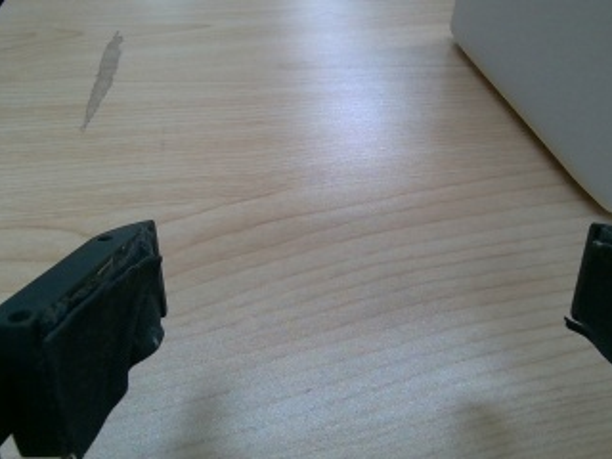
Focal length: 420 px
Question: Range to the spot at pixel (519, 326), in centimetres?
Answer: 12.5

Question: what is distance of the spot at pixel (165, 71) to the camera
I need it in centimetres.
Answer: 21.9

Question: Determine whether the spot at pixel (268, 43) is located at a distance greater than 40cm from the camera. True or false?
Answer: false

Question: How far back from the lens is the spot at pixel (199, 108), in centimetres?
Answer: 19.8

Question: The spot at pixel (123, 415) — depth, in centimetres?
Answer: 10.9

